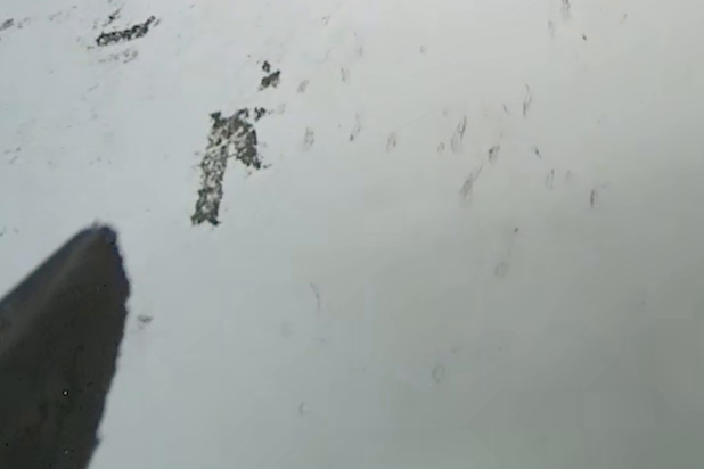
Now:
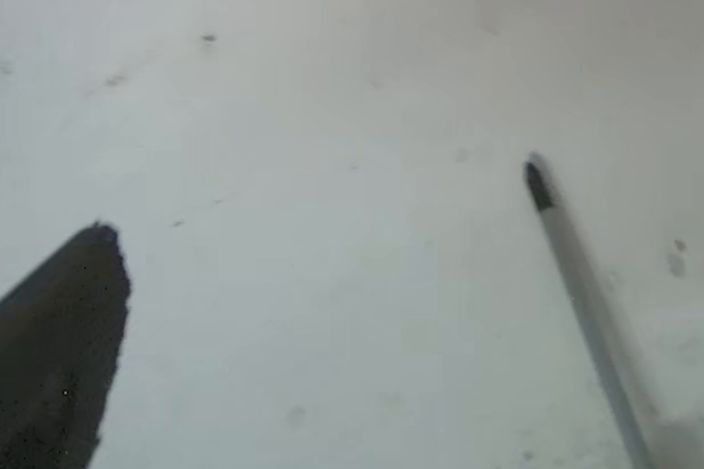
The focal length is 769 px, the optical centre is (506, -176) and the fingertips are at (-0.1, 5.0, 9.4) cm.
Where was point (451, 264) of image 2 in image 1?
out of view
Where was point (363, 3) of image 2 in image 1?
[312, 316]
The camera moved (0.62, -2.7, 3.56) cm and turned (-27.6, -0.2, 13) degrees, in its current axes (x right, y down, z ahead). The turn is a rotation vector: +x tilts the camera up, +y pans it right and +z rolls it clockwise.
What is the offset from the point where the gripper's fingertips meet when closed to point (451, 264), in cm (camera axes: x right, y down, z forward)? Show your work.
Match in image 1: out of view, so can't triangulate
Depth ≈ 21.2 cm
Right of the camera ≈ -1.5 cm
Down from the camera ≈ 11.4 cm
Offset = (right, down, depth) - fingertips = (-1.5, 11.4, 21.2) - (-0.1, 5.0, 9.4) = (-1.4, 6.4, 11.8) cm
Would closing now pinch that exact spot? no
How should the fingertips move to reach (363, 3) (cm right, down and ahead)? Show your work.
Match in image 1: (312, 316)
Lens distortion: small, but non-square pixels can throw off triangulation
Depth ≈ 25.1 cm
Right of the camera ≈ -4.7 cm
Down from the camera ≈ 5.5 cm
Offset = (right, down, depth) - fingertips = (-4.7, 5.5, 25.1) - (-0.1, 5.0, 9.4) = (-4.6, 0.5, 15.7) cm
Would closing now pinch that exact spot? no
